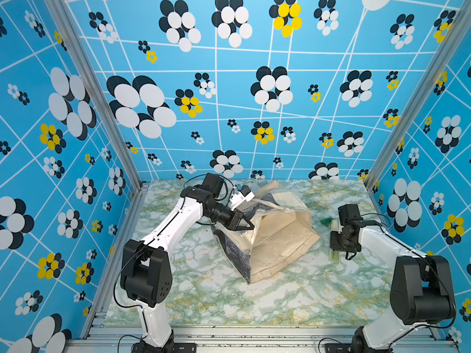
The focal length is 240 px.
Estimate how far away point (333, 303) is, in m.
0.859
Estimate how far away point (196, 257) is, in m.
0.974
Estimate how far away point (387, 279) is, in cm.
90.8
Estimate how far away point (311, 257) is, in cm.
97.0
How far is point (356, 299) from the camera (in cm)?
86.6
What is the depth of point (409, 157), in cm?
97.6
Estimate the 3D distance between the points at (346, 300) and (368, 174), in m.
0.667
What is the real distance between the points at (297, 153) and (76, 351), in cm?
114.5
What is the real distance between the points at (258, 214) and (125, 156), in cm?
70.4
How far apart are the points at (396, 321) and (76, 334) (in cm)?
97.3
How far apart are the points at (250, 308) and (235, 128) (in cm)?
72.2
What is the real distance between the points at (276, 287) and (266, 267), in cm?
8.4
